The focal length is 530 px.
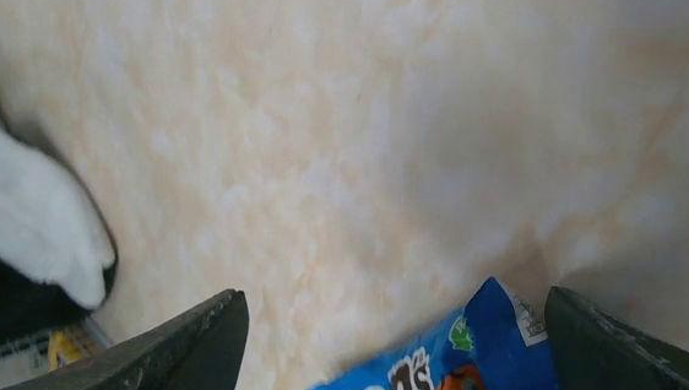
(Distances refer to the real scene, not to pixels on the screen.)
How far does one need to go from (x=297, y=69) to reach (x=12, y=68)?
1.105ft

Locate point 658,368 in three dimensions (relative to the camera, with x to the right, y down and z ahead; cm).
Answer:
(5.3, 2.9, 8.2)

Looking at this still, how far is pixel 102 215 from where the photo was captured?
1.268ft

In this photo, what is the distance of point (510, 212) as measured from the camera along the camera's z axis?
149 millimetres

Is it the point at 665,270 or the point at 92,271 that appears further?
the point at 92,271

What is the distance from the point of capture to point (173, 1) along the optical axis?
253 millimetres

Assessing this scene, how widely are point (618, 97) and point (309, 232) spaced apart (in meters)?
0.135

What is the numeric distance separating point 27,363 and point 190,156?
342 mm

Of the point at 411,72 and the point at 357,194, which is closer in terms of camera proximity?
the point at 411,72

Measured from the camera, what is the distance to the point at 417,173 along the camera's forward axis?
0.173m

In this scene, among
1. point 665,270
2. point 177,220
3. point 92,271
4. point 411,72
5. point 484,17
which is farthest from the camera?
point 92,271

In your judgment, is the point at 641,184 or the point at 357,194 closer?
the point at 641,184

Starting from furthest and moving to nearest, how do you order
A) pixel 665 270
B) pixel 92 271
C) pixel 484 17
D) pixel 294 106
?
pixel 92 271
pixel 294 106
pixel 484 17
pixel 665 270

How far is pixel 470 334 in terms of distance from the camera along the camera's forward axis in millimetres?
148

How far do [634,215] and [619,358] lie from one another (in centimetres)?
4.4

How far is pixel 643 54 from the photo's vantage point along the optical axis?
0.372 feet

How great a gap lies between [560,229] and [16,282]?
400 millimetres

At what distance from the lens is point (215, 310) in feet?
0.414

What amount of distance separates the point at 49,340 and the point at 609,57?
496mm

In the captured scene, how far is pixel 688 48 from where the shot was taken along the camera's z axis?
106 millimetres

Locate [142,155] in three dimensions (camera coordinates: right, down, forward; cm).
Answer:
(-11.2, -2.2, 31.7)

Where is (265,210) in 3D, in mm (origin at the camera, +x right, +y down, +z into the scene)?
(-34, 7, 242)

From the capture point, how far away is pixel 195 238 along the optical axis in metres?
0.297
